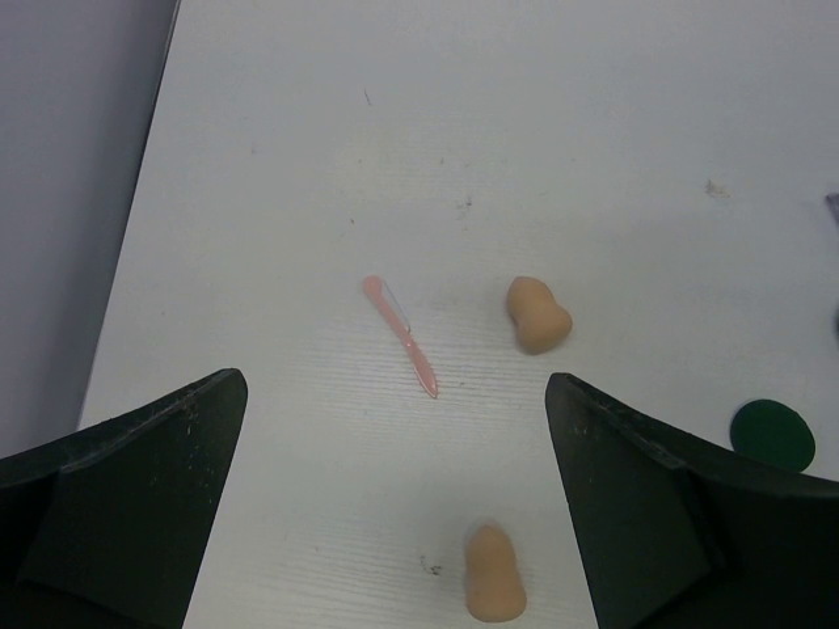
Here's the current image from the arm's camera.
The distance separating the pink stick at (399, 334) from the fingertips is 0.239 m.
